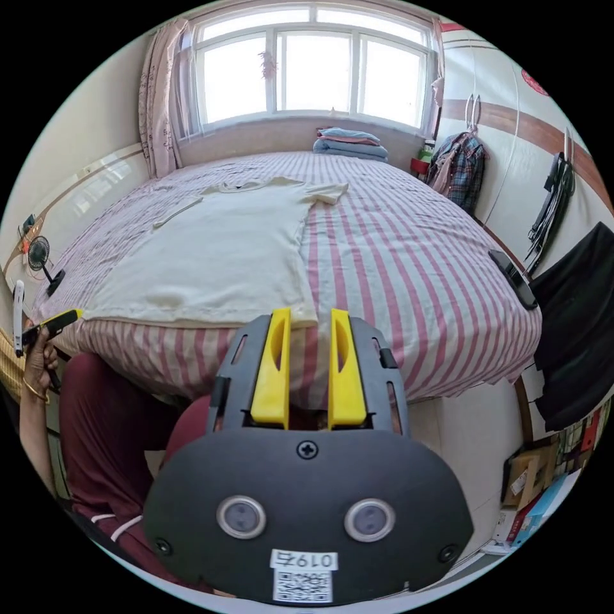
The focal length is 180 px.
1. The pink-striped bed near (410, 254) — depth?
~35 centimetres
2. The white t-shirt near (224, 254) — depth?
~35 centimetres
3. Pixel (196, 169) — depth?
~137 centimetres
4. Pixel (166, 418) — depth?
~52 centimetres
5. Pixel (421, 256) — depth?
~35 centimetres
6. Pixel (247, 300) — depth?
~27 centimetres
7. If I'm looking through this camera, how far away is pixel (412, 205)?
~54 centimetres
8. Compared with pixel (440, 373), is pixel (329, 185) closer to the camera? (yes/no)
no
